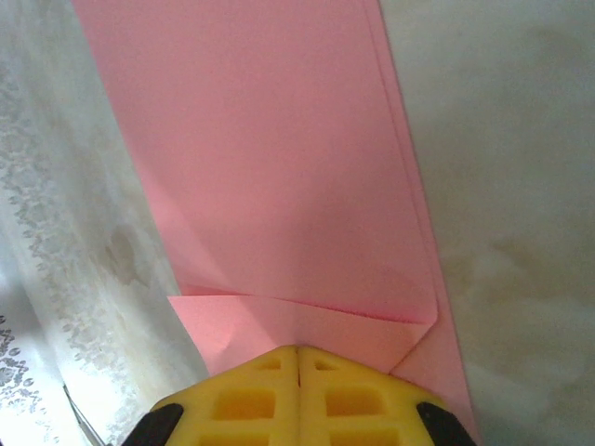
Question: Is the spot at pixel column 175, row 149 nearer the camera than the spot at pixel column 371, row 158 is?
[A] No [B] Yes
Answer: A

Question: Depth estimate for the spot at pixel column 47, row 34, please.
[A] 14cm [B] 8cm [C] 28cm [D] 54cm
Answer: A

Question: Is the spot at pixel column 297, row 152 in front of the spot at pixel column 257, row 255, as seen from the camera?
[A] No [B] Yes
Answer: B

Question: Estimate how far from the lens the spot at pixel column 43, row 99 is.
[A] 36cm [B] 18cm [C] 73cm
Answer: B

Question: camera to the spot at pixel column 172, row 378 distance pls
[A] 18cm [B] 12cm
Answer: A

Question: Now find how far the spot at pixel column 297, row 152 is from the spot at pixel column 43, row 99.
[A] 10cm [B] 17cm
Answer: B

